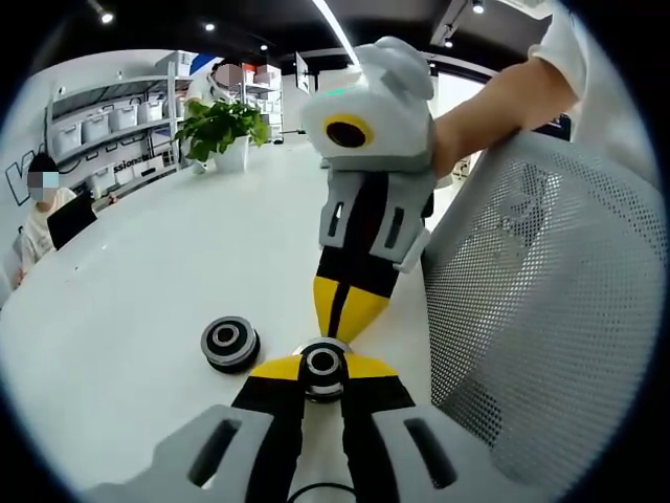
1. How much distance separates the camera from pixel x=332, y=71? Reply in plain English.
Pixel x=332, y=71 lies at roughly 425.4 cm from the camera.
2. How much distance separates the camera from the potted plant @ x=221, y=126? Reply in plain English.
The potted plant @ x=221, y=126 lies at roughly 59.2 cm from the camera.
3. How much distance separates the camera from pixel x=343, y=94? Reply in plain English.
Pixel x=343, y=94 lies at roughly 8.9 cm from the camera.
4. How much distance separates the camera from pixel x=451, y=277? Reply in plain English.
Pixel x=451, y=277 lies at roughly 19.2 cm from the camera.
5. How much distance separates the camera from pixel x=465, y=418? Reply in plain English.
Pixel x=465, y=418 lies at roughly 9.7 cm from the camera.
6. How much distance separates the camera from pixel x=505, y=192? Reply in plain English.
Pixel x=505, y=192 lies at roughly 15.6 cm from the camera.
